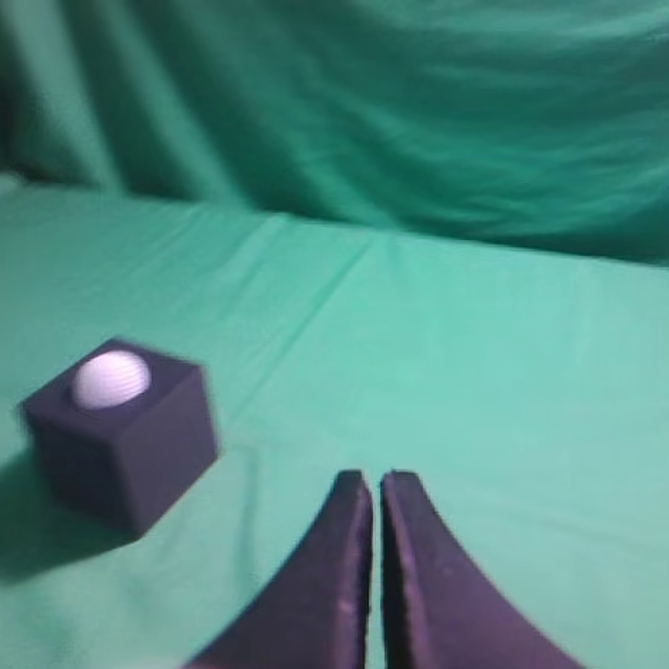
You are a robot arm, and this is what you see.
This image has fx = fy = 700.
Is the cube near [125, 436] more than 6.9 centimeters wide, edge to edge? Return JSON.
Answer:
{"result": true}
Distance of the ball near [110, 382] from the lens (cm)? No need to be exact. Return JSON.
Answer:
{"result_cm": 43}
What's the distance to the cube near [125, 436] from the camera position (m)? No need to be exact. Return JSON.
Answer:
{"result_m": 0.41}
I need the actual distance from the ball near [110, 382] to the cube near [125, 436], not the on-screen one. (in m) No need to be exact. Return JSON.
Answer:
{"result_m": 0.04}
